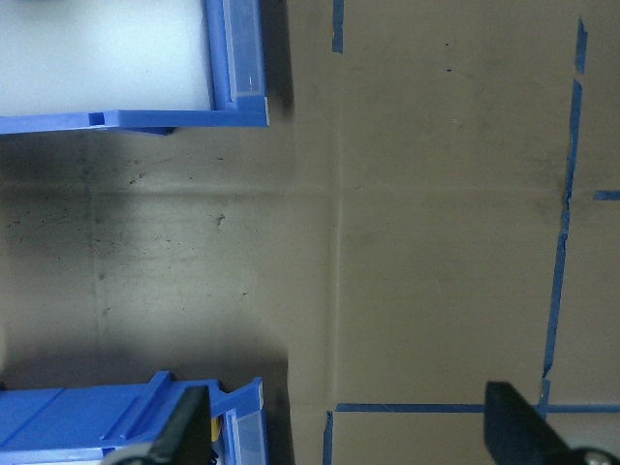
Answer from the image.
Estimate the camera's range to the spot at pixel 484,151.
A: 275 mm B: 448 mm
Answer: B
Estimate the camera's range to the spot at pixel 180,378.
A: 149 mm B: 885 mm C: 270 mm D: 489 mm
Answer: D
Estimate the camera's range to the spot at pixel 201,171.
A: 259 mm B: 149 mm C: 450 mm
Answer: C
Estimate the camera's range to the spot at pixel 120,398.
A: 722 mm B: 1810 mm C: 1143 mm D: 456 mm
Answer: D
